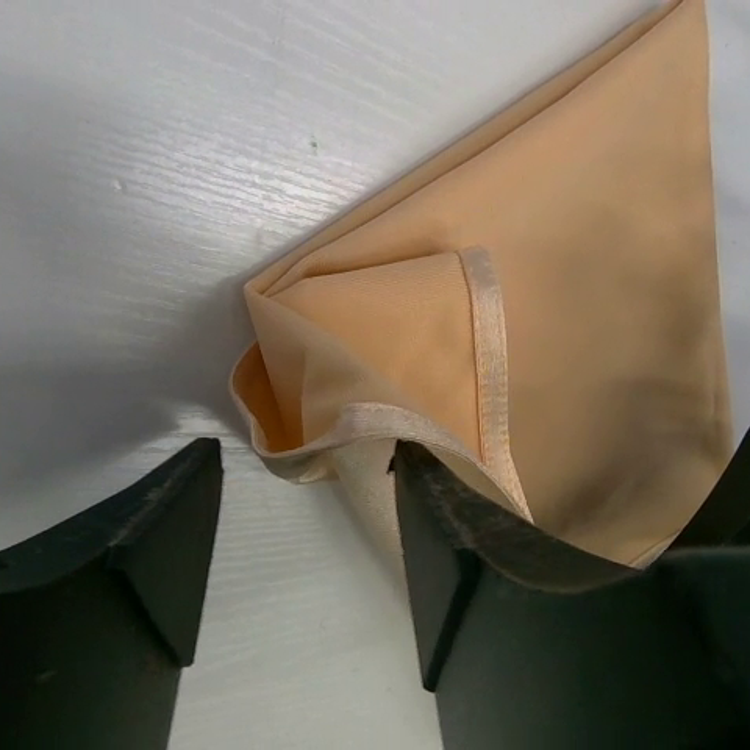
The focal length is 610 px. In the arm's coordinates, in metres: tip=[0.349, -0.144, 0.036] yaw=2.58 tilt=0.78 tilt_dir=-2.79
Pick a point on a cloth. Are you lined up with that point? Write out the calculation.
Cloth: pixel (547, 249)
Spot straight below the gripper: (297, 443)
Offset right in the picture ≈ 0.109 m
Offset up in the picture ≈ 0.041 m
Picture right, in the arm's axes = (cos(yaw), sin(yaw)) = (cos(2.58), sin(2.58)) = (-0.846, 0.533)
Picture up, in the arm's axes = (-sin(yaw), cos(yaw)) = (-0.533, -0.846)
Move = offset right × picture right + offset up × picture up = 0.109 × (-0.846, 0.533) + 0.041 × (-0.533, -0.846) = (-0.114, 0.023) m
Target = tip + move = (0.349, -0.144) + (-0.114, 0.023) = (0.235, -0.121) m
Distance to move = √((-0.114)² + 0.023²) = 0.116 m
Lined up (within 0.02 m)? 0.116 ≥ 0.02, so no
